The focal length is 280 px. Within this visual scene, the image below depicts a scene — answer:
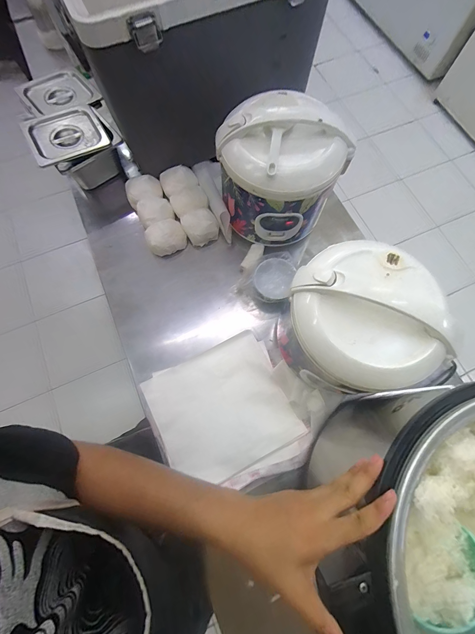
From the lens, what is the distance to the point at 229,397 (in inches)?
23.76

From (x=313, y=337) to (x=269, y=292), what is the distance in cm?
21.9

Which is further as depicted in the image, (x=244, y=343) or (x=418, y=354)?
(x=244, y=343)

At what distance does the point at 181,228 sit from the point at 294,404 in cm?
49.4

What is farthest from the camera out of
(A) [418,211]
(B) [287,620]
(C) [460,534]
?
(A) [418,211]

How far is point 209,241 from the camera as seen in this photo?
718mm

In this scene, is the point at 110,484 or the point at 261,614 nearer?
the point at 110,484

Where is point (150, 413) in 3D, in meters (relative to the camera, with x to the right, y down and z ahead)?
(-0.184, 0.204, 0.585)

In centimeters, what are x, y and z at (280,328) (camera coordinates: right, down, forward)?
(10.2, 2.7, 65.4)

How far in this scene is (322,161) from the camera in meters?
0.520

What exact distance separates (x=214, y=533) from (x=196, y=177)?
73.3 centimetres

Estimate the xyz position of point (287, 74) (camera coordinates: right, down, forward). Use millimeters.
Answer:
(117, -568, 649)

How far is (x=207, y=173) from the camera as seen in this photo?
0.755 metres

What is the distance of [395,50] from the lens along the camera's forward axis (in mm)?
1759

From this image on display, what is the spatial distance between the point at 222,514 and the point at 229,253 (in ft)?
1.867

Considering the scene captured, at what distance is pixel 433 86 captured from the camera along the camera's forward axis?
1823 mm

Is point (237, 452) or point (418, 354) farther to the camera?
point (237, 452)

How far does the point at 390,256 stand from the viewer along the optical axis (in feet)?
1.485

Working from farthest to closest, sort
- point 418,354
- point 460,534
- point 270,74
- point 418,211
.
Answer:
point 418,211 > point 270,74 > point 418,354 > point 460,534

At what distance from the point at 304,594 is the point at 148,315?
0.570 metres

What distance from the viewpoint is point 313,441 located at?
21.62 inches

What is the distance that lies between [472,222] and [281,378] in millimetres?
1823

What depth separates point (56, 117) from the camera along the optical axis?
2.225ft
